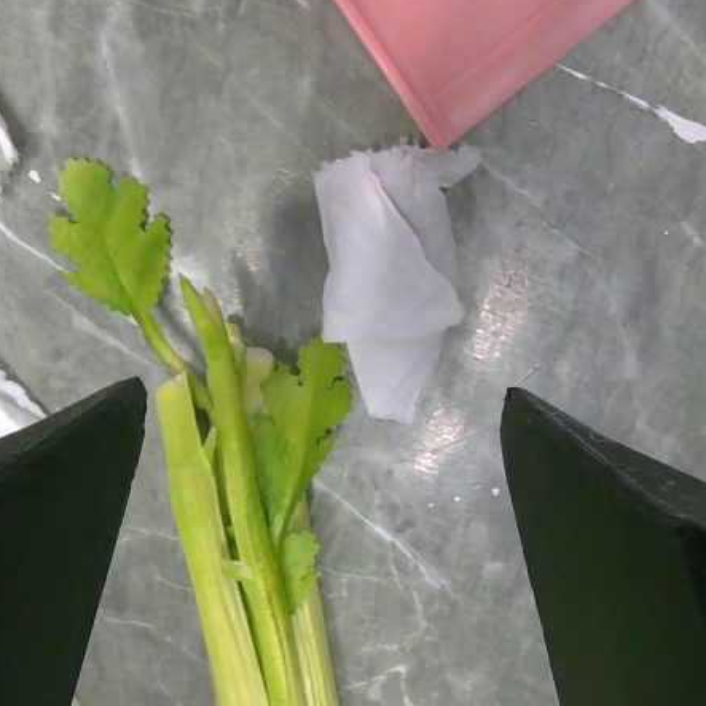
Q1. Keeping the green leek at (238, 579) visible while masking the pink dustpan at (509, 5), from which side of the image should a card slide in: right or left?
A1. right

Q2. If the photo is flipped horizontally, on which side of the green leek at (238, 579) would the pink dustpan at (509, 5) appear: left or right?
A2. left

